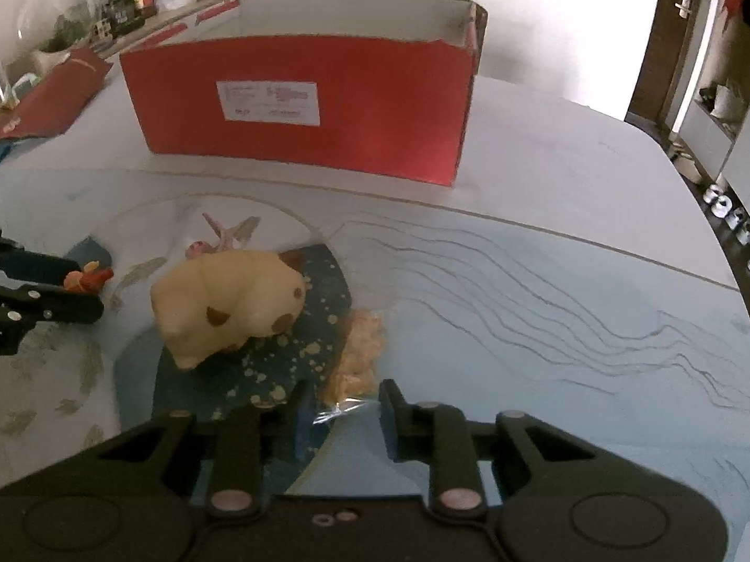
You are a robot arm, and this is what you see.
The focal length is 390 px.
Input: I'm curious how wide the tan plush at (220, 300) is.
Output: About 0.043 m
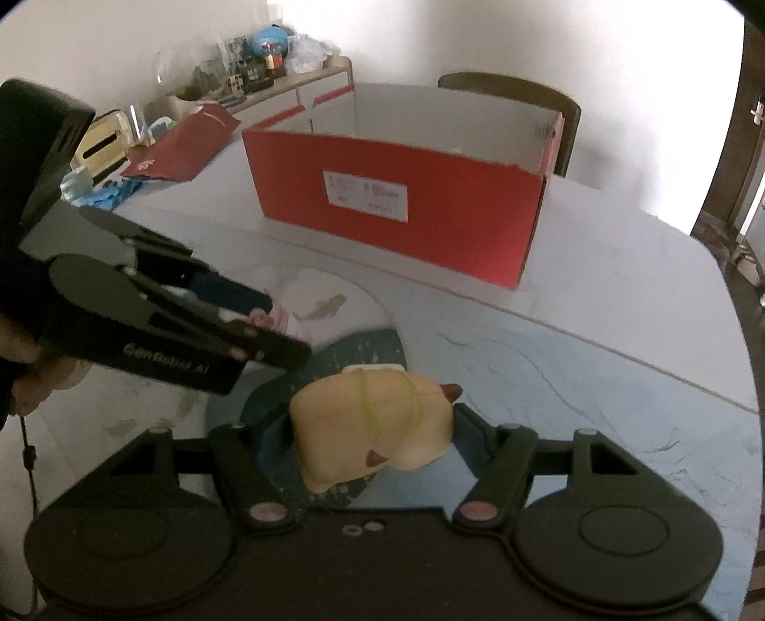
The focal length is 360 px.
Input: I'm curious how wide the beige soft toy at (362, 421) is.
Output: About 0.037 m
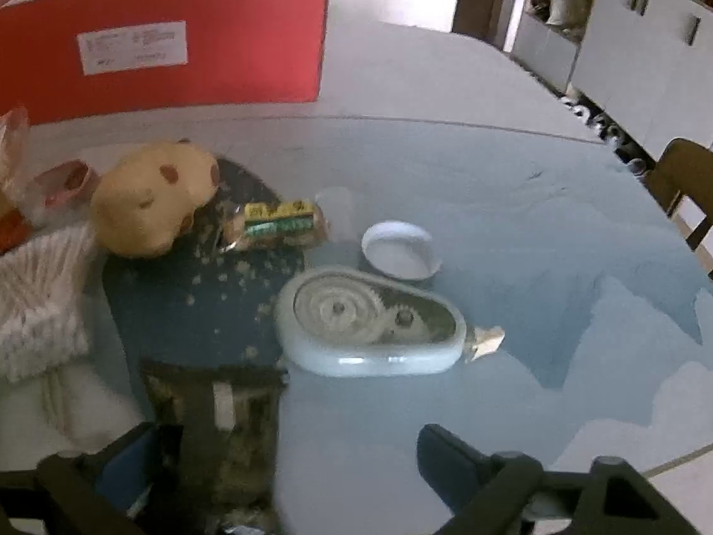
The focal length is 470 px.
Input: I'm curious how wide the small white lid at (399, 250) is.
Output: About 0.039 m
